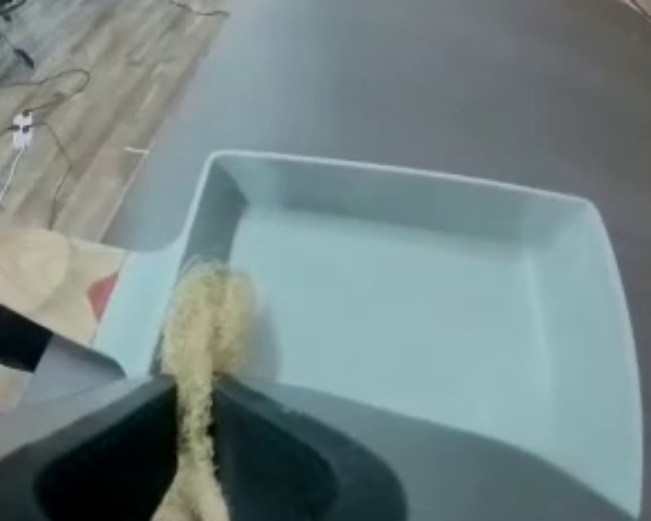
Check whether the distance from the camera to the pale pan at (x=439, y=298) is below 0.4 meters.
Yep
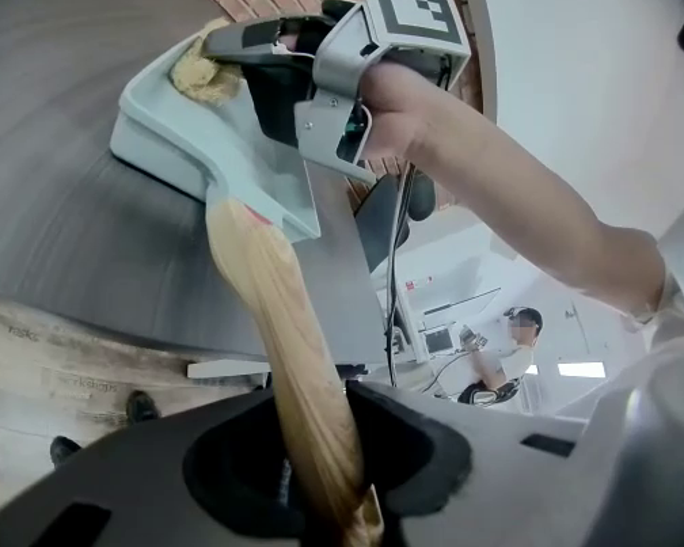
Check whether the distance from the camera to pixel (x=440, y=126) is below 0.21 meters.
Yep
